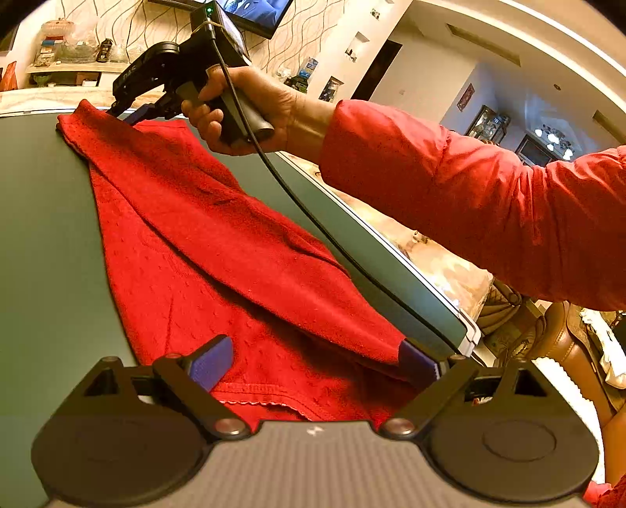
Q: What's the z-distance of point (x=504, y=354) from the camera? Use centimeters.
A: Approximately 124.4 centimeters.
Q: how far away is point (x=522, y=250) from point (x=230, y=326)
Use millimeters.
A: approx 263 millimeters
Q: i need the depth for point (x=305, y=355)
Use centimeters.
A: 18.0 centimeters from the camera.
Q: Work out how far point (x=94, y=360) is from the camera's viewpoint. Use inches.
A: 4.3 inches.
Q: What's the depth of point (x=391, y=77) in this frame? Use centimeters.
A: Around 358.2 centimeters.
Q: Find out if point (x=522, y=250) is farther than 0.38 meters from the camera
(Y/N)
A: N
